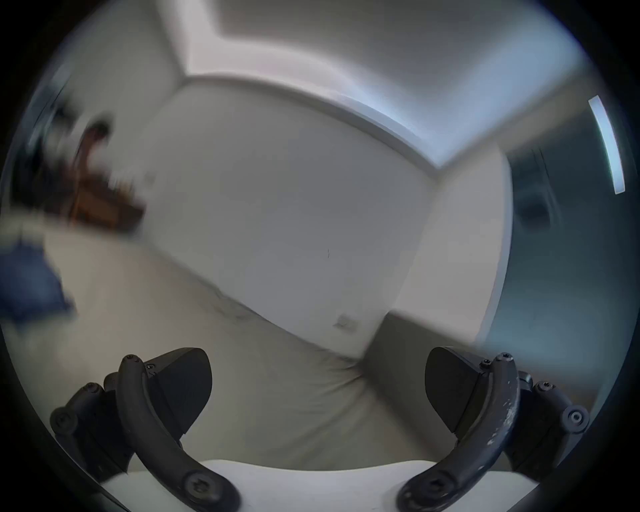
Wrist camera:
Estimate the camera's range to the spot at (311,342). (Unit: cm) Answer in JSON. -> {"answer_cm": 130}
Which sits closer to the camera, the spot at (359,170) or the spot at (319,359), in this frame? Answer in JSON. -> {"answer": "spot at (319,359)"}
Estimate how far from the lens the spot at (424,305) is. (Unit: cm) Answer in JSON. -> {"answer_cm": 108}
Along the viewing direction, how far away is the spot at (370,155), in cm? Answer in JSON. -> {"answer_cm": 151}
